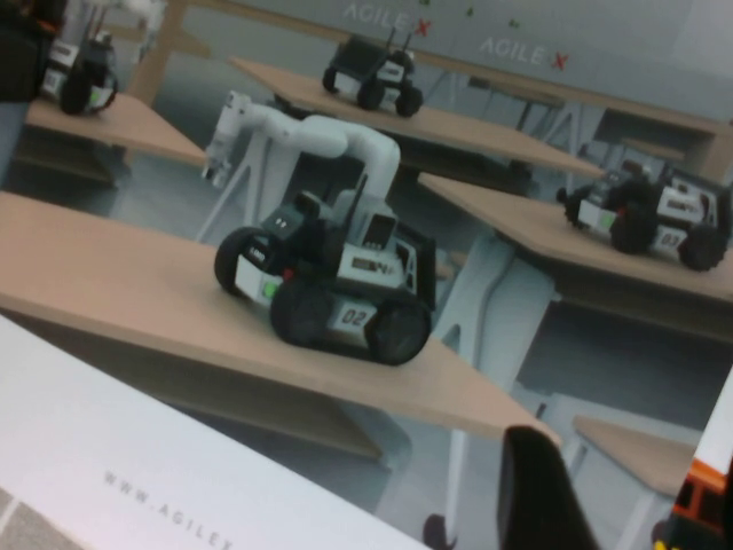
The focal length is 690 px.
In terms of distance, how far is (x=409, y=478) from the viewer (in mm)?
168

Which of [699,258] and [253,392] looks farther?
[253,392]

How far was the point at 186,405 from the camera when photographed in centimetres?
18.9

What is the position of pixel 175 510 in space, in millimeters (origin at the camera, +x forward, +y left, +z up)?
(188, 51, -59)

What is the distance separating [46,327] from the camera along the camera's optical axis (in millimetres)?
205

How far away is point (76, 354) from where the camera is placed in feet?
0.659

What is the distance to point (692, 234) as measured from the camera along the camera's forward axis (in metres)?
0.154

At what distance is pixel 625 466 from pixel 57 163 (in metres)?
0.176

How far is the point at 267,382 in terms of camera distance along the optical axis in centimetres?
18.2

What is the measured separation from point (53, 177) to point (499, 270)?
0.444 feet

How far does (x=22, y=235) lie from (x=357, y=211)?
106 millimetres

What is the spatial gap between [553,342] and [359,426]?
52mm

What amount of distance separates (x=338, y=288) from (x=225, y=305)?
3.3 centimetres

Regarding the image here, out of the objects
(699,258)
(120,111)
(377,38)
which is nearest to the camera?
(699,258)

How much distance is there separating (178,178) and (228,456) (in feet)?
0.256

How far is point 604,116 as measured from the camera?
0.534ft

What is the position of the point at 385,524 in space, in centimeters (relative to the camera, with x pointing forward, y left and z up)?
(16.9, -0.5, -5.7)

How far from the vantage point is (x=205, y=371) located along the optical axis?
0.616 feet

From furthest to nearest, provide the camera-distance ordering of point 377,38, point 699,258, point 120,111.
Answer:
point 120,111
point 377,38
point 699,258

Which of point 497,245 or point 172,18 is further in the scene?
point 172,18

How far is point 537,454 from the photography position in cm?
10.2

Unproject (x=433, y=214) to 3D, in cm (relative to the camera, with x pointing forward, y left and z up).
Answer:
(17.3, -1.7, 1.9)

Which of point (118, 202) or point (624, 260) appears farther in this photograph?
point (118, 202)
